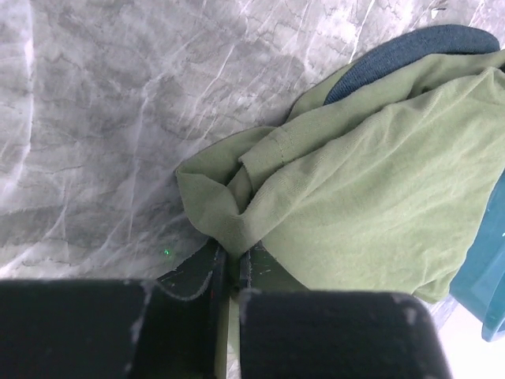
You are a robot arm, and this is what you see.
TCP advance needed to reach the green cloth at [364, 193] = 0.021m
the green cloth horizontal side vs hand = right
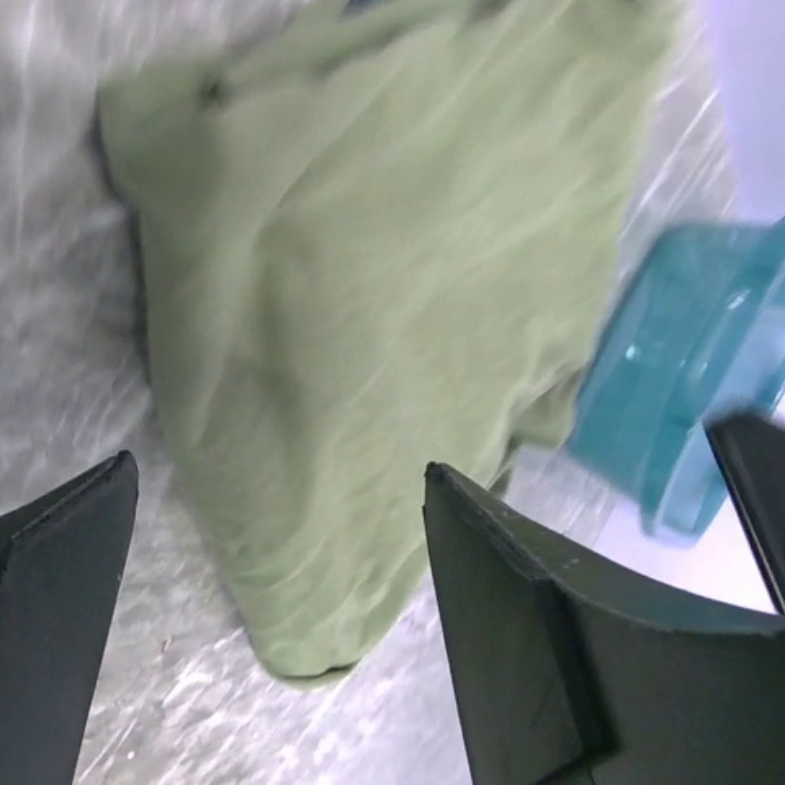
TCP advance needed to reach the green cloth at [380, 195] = 0.086m
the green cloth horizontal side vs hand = right
